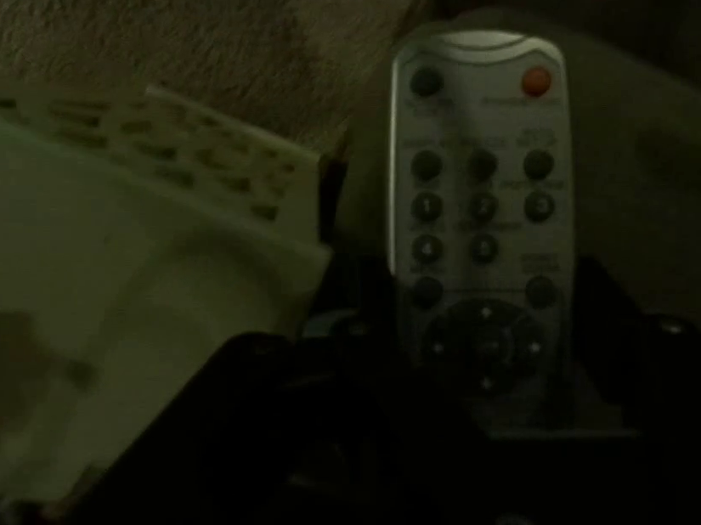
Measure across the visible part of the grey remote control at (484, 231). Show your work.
Real size: about 4.7 cm
Edges: (387, 231), (573, 231)
Size in the image = 573 - 387 = 186 px
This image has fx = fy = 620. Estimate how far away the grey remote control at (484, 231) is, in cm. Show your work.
Depth = focal length * real size / size in the image = 620 * 4.7 / 186 = 15.7 cm
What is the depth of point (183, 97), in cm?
97.8
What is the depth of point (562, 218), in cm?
15.7
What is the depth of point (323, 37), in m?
0.975
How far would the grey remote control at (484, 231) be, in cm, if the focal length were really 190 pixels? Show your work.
Depth = focal length * real size / size in the image = 190 * 4.7 / 186 = 4.8 cm
